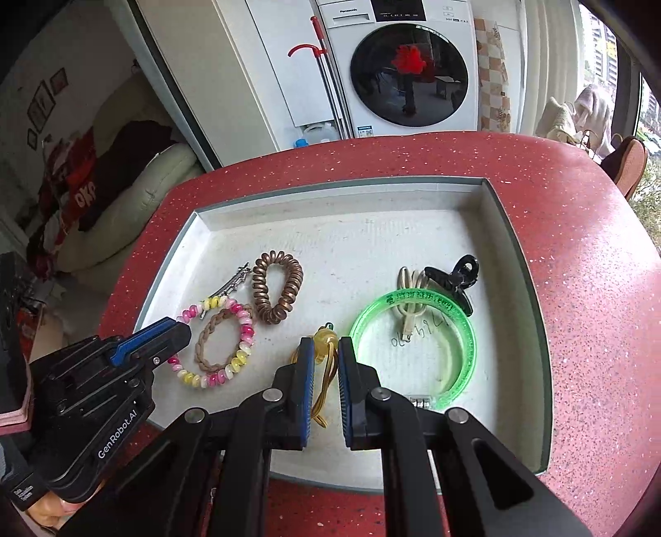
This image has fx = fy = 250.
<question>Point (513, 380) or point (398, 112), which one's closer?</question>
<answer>point (513, 380)</answer>
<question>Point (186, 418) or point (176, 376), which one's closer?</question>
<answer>point (186, 418)</answer>
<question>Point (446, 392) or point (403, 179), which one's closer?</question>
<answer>point (446, 392)</answer>
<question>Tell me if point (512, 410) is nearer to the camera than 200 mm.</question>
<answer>yes</answer>
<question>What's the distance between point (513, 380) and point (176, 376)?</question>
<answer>246 mm</answer>
